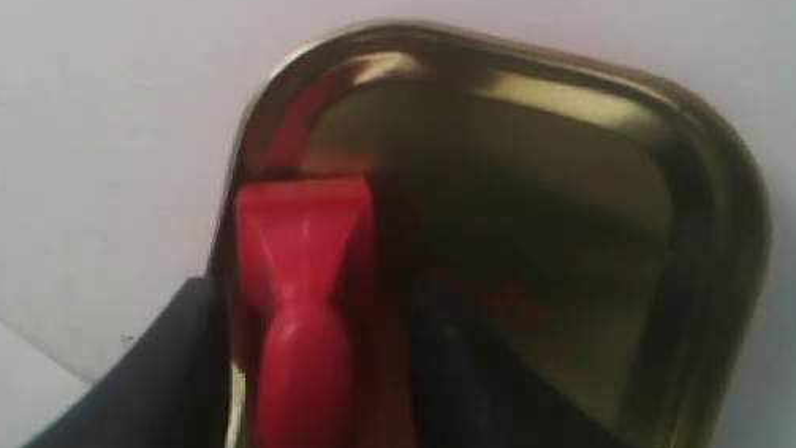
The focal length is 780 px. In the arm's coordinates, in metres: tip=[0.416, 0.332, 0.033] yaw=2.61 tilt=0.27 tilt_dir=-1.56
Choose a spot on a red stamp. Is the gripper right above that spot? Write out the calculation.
Red stamp: at (303, 285)
Where the gripper would land: (318, 374)
Offset right in the picture: about 0.000 m
Offset up in the picture: about 0.018 m
Picture right, in the arm's axes = (cos(yaw), sin(yaw)) = (cos(2.61), sin(2.61)) = (-0.862, 0.507)
Picture up, in the arm's axes = (-sin(yaw), cos(yaw)) = (-0.507, -0.862)
Move = offset right * picture right + offset up * picture up = 0.000 * (-0.862, 0.507) + 0.018 * (-0.507, -0.862) = (-0.009, -0.016) m
Goal = tip + move = (0.416, 0.332) + (-0.009, -0.016) = (0.407, 0.316) m
Length of the move = sqrt((-0.009)^2 + (-0.016)^2) = 0.018 m
Lined up (within 0.02 m)? 0.018 < 0.02, so yes
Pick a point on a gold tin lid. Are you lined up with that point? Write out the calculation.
Gold tin lid: at (564, 174)
Where the gripper would land: (318, 374)
Offset right in the picture: about 0.038 m
Offset up in the picture: about 0.030 m
Picture right, in the arm's axes = (cos(yaw), sin(yaw)) = (cos(2.61), sin(2.61)) = (-0.862, 0.507)
Picture up, in the arm's axes = (-sin(yaw), cos(yaw)) = (-0.507, -0.862)
Move = offset right * picture right + offset up * picture up = 0.038 * (-0.862, 0.507) + 0.030 * (-0.507, -0.862) = (-0.048, -0.007) m
Goal = tip + move = (0.416, 0.332) + (-0.048, -0.007) = (0.368, 0.325) m
Length of the move = sqrt((-0.048)^2 + (-0.007)^2) = 0.049 m
Lined up (within 0.02 m)? 0.049 >= 0.02, so no
